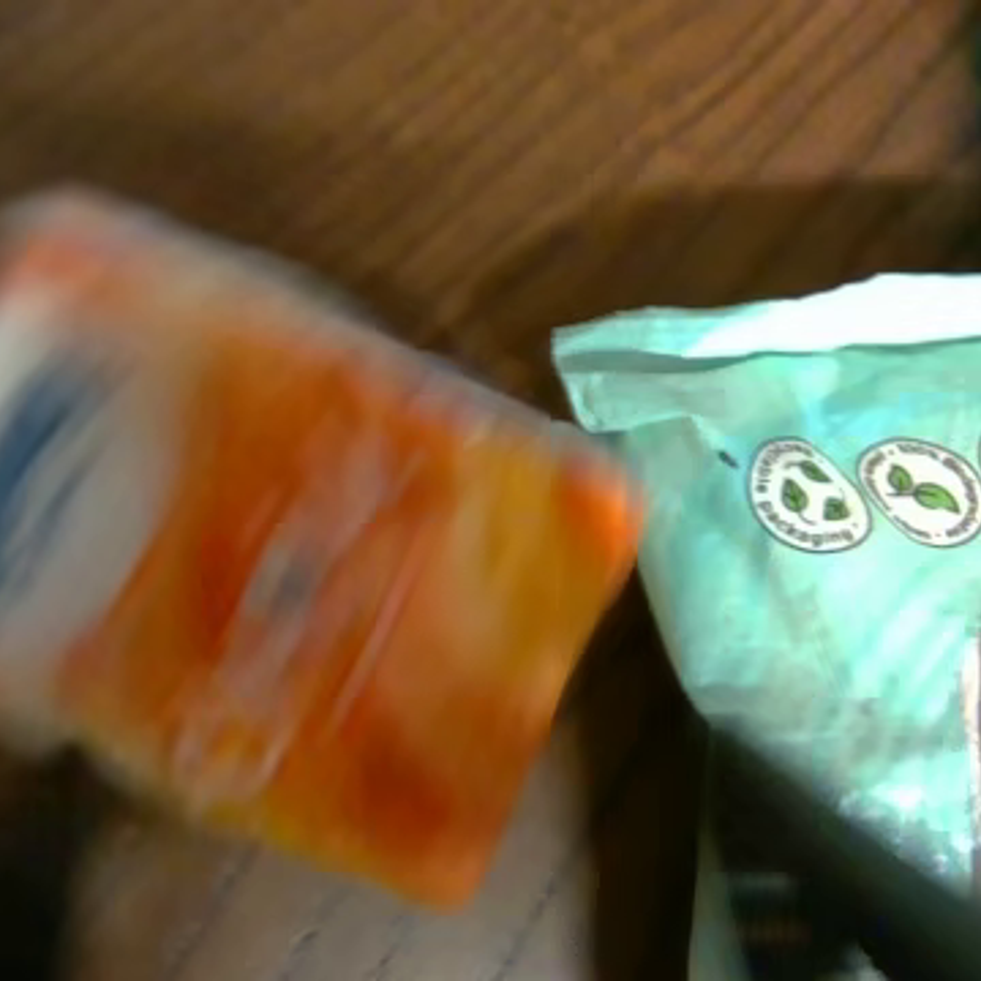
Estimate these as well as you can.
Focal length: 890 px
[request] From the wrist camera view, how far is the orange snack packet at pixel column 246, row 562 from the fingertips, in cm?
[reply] 3.0
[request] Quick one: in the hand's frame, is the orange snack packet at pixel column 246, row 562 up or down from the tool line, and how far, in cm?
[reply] up: 2.7
